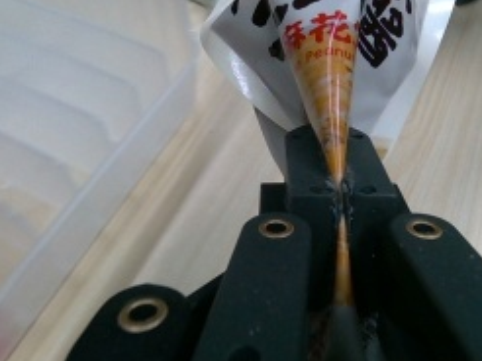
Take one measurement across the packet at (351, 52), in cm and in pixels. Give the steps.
True size ~ 7.6 cm
Edge pixels: (208, 52), (433, 52)
Size in the image = 433 - 208 = 225 px
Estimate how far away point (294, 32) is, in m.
0.106
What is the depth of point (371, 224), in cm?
8.1
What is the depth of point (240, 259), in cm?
6.4
